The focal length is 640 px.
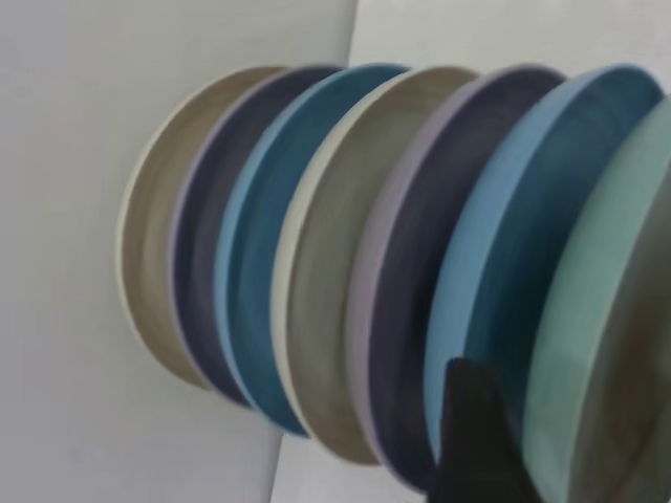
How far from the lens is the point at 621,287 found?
183 millimetres

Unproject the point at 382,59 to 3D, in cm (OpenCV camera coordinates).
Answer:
(2.8, -14.4, 46.5)

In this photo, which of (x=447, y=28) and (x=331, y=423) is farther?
(x=447, y=28)

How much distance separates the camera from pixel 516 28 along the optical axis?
0.406m

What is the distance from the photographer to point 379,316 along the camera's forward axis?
231 mm

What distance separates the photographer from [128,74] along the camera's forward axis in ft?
1.227

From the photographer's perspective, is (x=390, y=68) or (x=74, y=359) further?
(x=74, y=359)

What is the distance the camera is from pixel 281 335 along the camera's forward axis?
25.5 centimetres

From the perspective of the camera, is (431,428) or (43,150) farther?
(43,150)

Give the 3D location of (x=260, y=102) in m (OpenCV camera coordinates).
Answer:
(-0.040, -0.077, 0.314)

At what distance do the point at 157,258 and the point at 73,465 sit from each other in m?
0.159

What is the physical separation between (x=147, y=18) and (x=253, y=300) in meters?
0.199

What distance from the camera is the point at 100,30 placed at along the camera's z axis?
36.0cm

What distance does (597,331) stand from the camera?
7.13 inches

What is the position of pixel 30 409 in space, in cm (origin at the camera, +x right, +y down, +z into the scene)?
(-17.8, 8.6, 37.0)

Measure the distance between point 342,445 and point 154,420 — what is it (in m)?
0.192

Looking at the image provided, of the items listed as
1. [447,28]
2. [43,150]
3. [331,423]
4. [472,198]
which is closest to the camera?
[472,198]

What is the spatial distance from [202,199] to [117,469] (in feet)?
0.702

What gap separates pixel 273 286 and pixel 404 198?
2.65 inches

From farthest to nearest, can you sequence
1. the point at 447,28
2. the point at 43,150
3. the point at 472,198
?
the point at 447,28, the point at 43,150, the point at 472,198

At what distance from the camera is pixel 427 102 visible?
29.7 centimetres

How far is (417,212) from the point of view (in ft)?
0.776

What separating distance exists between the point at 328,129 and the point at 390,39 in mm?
198
